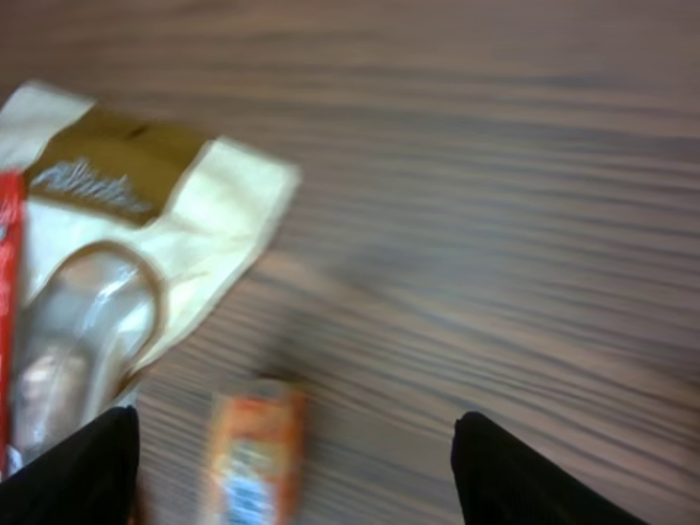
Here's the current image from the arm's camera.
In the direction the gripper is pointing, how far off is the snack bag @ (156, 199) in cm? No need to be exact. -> 13
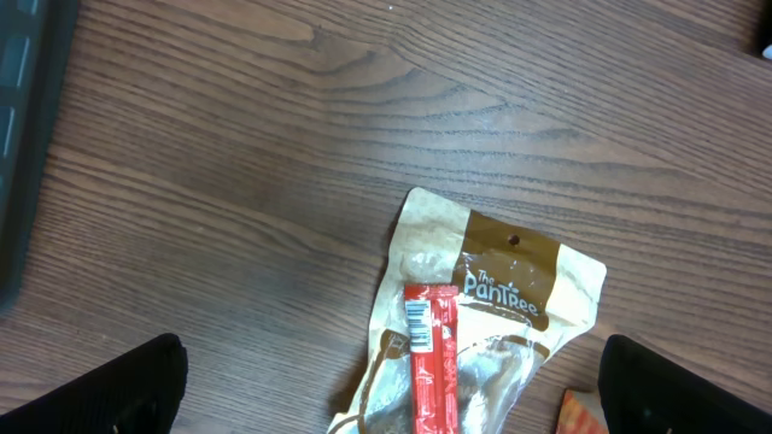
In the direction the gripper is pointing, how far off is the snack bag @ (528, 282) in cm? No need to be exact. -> 14
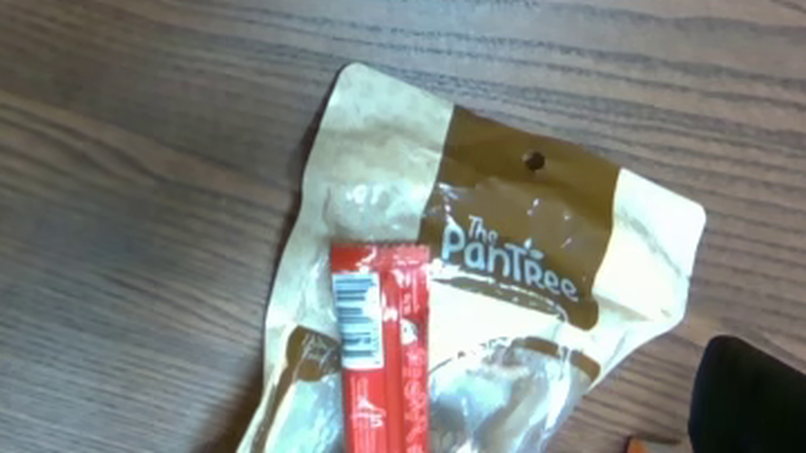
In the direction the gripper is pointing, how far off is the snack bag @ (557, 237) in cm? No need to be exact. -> 14
